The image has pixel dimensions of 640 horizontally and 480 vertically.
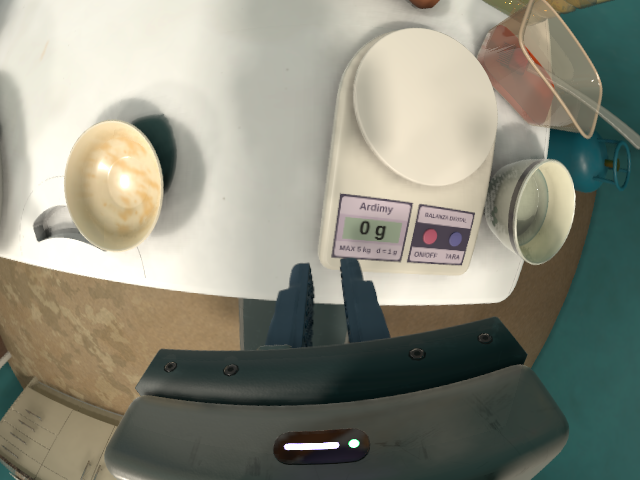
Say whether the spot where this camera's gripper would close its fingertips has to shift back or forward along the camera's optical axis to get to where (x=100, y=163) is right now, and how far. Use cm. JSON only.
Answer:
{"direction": "forward", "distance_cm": 3.5}

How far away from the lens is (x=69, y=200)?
0.588 ft

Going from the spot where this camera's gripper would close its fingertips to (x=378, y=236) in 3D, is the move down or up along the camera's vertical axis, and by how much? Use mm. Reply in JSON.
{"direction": "up", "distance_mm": 24}

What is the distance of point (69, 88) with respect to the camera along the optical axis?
0.175 m

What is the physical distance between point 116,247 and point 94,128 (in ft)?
0.354

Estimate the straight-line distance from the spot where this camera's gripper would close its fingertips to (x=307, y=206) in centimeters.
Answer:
10.0

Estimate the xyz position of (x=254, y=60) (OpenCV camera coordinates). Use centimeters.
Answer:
(-5.7, -15.7, 20.1)

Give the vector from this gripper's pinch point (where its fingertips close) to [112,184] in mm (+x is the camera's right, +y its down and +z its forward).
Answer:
(-207, -75, 50)

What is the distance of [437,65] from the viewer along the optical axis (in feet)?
0.599

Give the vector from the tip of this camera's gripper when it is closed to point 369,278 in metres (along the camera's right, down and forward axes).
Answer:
(0.047, 0.019, 0.115)

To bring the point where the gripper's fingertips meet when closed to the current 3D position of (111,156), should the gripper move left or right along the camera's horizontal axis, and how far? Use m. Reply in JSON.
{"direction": "left", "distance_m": 0.202}

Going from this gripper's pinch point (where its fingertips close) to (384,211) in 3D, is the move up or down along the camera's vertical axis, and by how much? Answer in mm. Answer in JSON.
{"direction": "up", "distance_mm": 45}

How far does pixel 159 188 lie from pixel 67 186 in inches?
3.95

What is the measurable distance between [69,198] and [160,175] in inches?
4.36

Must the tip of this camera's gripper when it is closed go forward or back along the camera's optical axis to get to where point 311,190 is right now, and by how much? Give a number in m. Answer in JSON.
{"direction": "forward", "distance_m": 0.081}

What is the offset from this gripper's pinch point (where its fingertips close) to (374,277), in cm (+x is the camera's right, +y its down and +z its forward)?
(5.2, 1.8, 11.5)

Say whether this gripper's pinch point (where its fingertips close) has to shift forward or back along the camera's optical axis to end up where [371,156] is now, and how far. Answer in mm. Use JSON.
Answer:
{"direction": "forward", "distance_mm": 51}

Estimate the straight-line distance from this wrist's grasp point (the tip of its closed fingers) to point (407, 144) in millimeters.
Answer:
123

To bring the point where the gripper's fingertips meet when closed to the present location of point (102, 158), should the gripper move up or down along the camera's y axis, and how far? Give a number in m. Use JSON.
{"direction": "up", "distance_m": 0.099}

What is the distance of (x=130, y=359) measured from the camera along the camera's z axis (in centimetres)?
125.9
